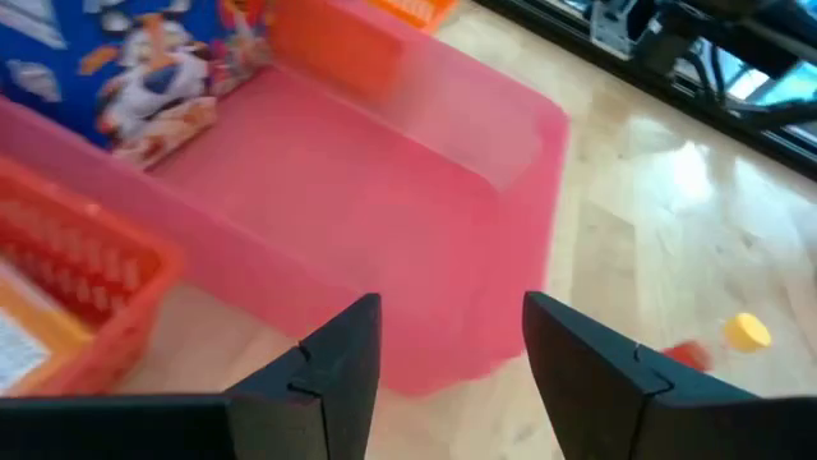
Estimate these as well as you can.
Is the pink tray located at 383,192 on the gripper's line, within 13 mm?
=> no
